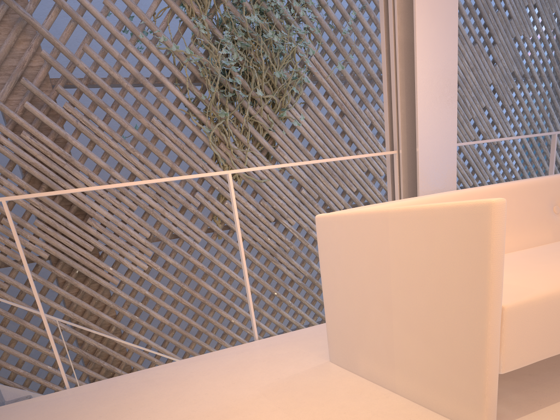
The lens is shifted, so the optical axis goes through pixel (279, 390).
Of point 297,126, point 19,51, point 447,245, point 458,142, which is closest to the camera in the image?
point 447,245

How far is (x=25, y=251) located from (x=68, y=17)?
2.24 meters

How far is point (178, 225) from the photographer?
2574 millimetres

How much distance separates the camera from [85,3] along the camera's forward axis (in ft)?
6.87

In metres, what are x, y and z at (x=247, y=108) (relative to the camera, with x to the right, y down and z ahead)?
(-0.18, -1.59, 2.52)

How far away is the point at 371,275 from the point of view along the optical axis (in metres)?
0.87

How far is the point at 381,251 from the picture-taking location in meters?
0.82

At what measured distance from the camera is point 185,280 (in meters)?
2.74

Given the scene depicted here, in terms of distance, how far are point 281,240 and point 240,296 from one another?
46cm

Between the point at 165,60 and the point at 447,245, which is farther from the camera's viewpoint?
the point at 165,60

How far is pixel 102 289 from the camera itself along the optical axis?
251 centimetres

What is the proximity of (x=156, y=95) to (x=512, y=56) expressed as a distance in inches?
115

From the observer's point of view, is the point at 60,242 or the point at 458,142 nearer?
the point at 60,242

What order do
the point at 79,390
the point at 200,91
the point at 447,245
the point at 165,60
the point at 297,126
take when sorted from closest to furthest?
the point at 447,245 < the point at 79,390 < the point at 165,60 < the point at 200,91 < the point at 297,126

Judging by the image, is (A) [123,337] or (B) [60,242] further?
(A) [123,337]

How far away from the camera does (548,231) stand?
1.10 metres

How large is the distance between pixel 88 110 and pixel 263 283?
130 centimetres

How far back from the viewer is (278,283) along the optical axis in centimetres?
307

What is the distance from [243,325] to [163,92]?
134 centimetres

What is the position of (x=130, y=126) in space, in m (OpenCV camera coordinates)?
(-0.77, -1.37, 2.32)

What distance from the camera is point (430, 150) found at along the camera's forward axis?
136 cm

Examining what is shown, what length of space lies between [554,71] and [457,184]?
4.67 ft

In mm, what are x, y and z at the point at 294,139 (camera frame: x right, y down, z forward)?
(90, -1556, 2782)
